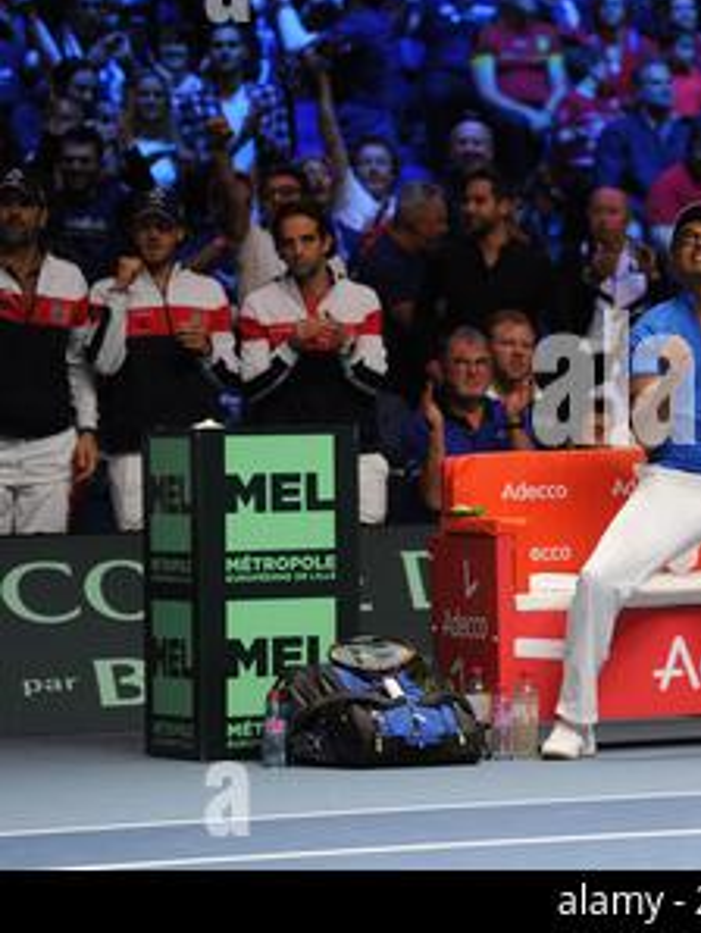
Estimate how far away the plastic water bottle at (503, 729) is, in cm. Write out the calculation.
Endpoints: (504, 693), (502, 757)
Actual span ≈ 23.1 cm
Span in the image = √((504 - 502)² + (757 - 693)²) = 64 px
Focal length ≈ 3210 px
Distance = focal length × actual span / span in the image = 3210 × 23.1 / 64 = 1158.6 cm
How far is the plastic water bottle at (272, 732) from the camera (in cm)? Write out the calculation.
Endpoints: (275, 690), (274, 767)
Actual span ≈ 26.7 cm
Span in the image = √((275 - 274)² + (767 - 690)²) = 77 px
Distance = focal length × actual span / span in the image = 3210 × 26.7 / 77 = 1113.1 cm
